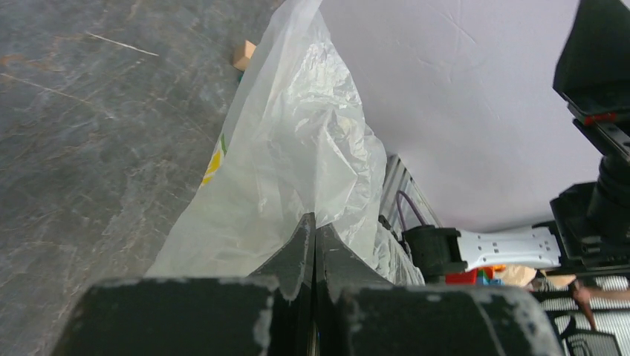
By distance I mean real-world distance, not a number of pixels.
The Euclidean distance from the spot at pixel 515,82 to the spot at pixel 580,170 measures nine inches.
Along the optical axis, the spot at pixel 460,136 is offset behind the spot at pixel 157,38 by twelve inches.
As the crow flies, the spot at pixel 460,136 to the spot at pixel 157,38 is twenty-three inches.
The image puts the spot at pixel 559,315 at a depth of one hundred eighteen inches.
Along the camera's viewing axis, the spot at pixel 580,170 is twenty-five inches out.
The image puts the spot at pixel 515,82 at a depth of twenty-three inches.
By my estimate, the spot at pixel 465,122 is twenty-six inches from the camera.
The image puts the spot at pixel 348,49 at a depth of twenty-six inches.
